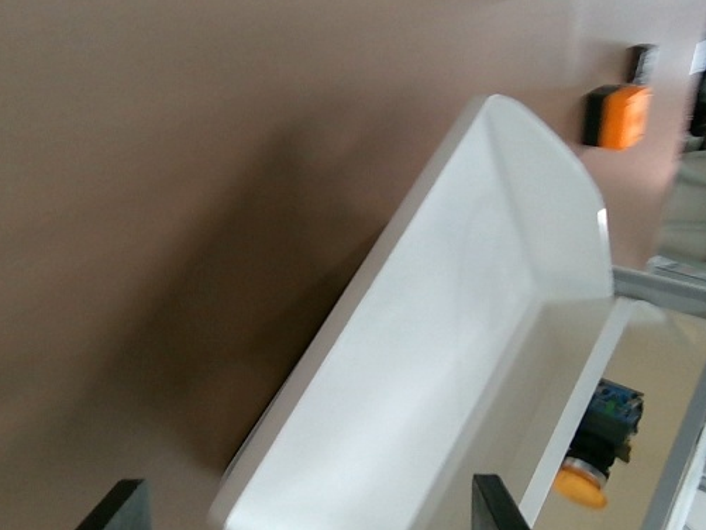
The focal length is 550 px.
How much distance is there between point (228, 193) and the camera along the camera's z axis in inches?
14.41

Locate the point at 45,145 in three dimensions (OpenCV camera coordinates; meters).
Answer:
(-0.154, -0.060, 0.272)

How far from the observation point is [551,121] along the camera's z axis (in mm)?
736

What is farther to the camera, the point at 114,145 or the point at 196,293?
the point at 196,293

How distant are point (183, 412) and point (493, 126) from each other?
0.28 metres

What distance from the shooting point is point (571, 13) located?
0.69 meters

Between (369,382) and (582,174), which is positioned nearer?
(369,382)

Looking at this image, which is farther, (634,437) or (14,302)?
(634,437)

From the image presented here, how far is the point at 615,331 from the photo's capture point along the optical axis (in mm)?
371

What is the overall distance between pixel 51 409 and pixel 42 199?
4.80 inches

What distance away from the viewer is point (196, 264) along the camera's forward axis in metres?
0.36

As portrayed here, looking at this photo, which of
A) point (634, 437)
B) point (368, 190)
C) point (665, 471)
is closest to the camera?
point (665, 471)

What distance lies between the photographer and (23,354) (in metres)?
0.29

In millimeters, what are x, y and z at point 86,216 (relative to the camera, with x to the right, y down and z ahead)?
(-146, -27, 297)

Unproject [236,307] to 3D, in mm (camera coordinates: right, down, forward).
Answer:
(-85, 31, 397)

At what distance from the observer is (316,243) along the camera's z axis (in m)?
0.45

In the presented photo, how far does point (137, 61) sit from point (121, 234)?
96 millimetres

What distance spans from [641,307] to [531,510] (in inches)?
6.41

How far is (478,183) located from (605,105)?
0.58m

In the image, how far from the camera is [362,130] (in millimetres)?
451

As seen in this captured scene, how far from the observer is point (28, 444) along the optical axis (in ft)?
1.00

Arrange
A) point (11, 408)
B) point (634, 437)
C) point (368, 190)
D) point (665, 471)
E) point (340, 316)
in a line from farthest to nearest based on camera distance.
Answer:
1. point (368, 190)
2. point (634, 437)
3. point (665, 471)
4. point (11, 408)
5. point (340, 316)
